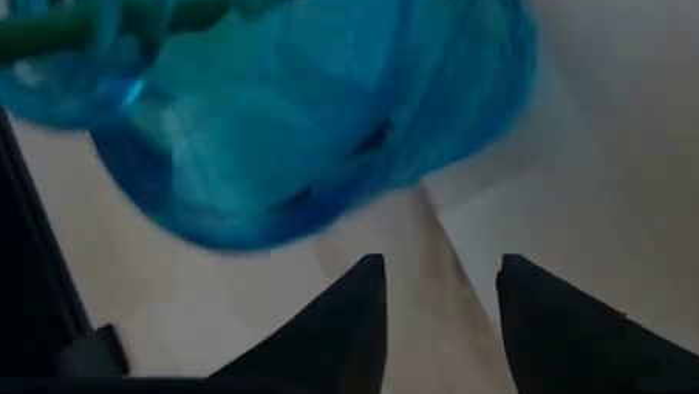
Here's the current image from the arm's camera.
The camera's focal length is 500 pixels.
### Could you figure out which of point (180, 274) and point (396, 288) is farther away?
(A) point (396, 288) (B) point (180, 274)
B

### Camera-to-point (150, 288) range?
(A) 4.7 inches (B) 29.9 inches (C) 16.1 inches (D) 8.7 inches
D

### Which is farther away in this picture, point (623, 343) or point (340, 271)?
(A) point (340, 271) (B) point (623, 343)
A

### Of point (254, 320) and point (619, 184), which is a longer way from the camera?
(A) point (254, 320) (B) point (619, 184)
A

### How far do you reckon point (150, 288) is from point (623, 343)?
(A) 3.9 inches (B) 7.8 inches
B

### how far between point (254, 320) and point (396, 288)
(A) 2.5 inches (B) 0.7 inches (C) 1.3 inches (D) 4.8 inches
A

